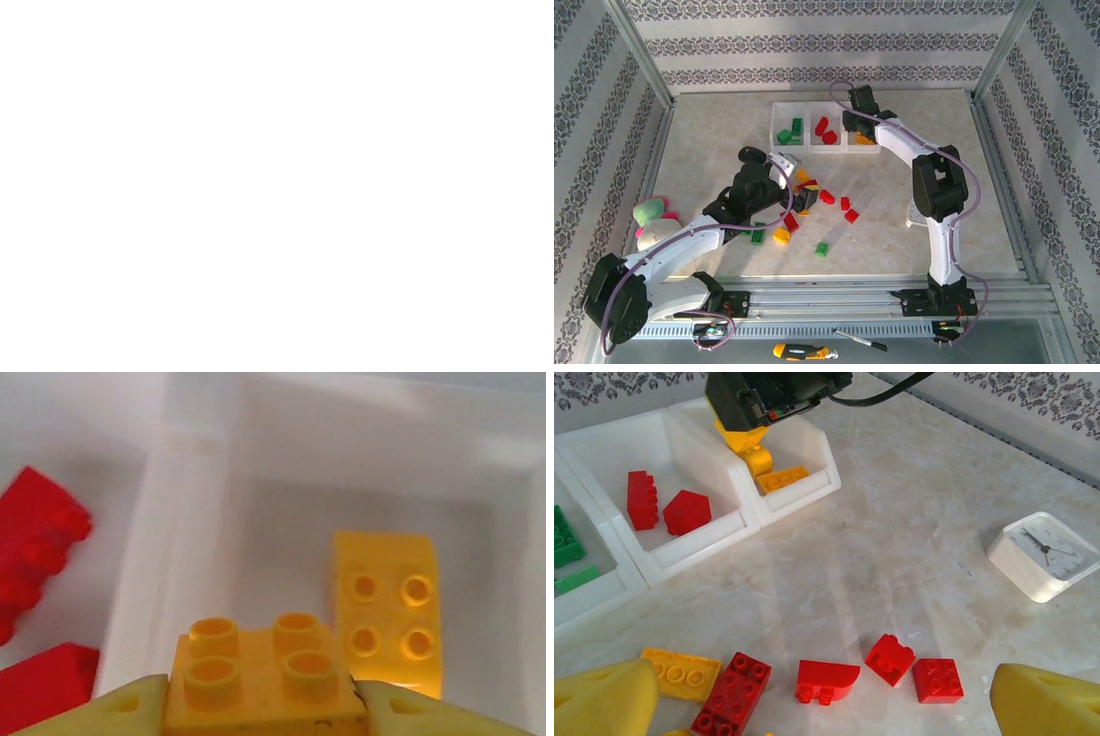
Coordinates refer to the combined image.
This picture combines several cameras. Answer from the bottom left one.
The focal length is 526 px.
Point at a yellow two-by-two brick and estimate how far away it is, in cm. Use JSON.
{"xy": [256, 668], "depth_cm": 9.1}
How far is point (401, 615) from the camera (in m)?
0.160
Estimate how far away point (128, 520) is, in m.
0.217
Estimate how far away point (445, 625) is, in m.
0.199
